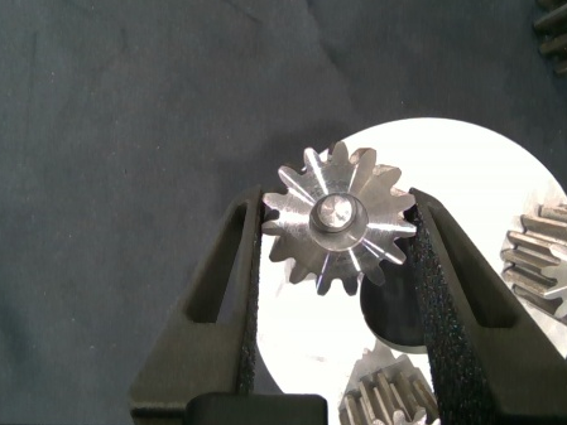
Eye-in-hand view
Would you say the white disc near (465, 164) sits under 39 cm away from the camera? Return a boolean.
True

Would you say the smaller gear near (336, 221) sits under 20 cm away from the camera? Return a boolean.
True

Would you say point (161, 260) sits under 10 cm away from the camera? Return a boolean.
False

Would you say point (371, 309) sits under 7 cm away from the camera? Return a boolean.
False

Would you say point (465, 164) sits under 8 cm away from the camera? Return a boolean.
False

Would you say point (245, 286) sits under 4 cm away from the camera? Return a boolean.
False

